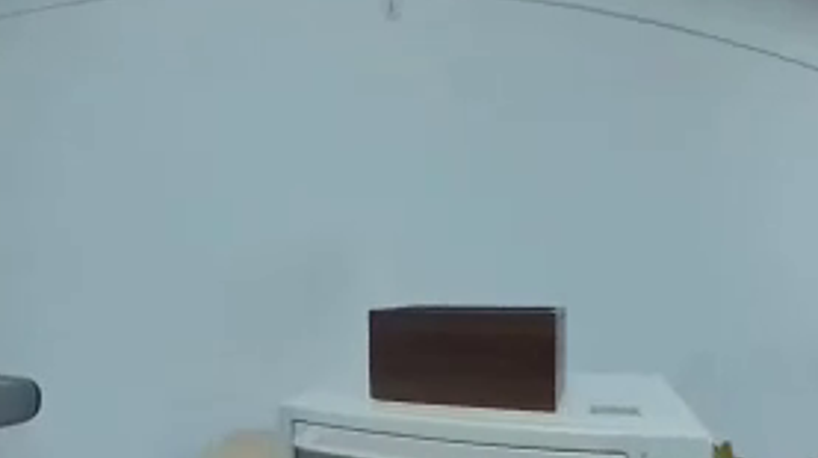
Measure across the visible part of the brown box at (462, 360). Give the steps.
Real size ≈ 19.9 cm
Endpoints: (370, 360), (562, 360)
Size in the image = 562 − 370 = 192 px
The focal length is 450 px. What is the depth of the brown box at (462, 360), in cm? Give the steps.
Distance = focal length × real size ÷ size in the image = 450 × 19.9 ÷ 192 = 46.6 cm
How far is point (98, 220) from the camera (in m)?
1.155
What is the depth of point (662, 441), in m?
0.336
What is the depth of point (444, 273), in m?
1.299
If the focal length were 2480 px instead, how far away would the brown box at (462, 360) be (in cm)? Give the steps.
Distance = focal length × real size ÷ size in the image = 2480 × 19.9 ÷ 192 = 257.0 cm
